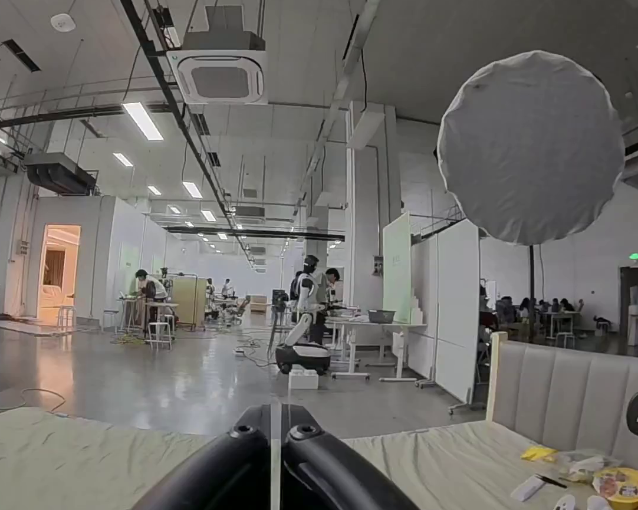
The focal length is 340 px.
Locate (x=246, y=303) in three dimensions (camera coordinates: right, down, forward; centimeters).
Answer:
(-160.7, 107.9, 729.8)

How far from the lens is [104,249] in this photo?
609.2 cm

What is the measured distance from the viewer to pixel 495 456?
0.893m

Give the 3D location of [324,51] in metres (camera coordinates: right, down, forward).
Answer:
(0.187, -3.535, 5.197)

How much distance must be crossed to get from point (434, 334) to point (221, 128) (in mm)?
6605

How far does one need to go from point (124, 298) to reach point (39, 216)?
294.0cm

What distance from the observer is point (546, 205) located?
1.229m

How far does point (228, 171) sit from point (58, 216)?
4418 millimetres

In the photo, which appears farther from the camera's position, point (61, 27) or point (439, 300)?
point (439, 300)

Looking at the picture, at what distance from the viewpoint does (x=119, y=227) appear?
6.482 metres

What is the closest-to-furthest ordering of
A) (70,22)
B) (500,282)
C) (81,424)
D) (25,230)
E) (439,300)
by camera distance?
(81,424) → (70,22) → (439,300) → (25,230) → (500,282)

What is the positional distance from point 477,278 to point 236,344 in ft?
15.040

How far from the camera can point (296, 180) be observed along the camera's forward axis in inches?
333.11

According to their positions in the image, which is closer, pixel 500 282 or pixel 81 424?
pixel 81 424

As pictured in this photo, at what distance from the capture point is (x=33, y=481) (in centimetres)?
48.0

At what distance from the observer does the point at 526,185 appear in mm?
1223

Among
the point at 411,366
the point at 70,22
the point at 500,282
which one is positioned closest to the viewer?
the point at 70,22

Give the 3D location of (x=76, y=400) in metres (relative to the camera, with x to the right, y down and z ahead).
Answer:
(-2.040, 1.266, 2.192)

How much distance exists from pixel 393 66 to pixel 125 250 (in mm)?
6686

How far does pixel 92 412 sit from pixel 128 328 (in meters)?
4.245

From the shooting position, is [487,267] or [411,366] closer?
[411,366]

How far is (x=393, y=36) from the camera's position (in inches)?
184.47

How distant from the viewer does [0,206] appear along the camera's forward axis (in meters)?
5.032
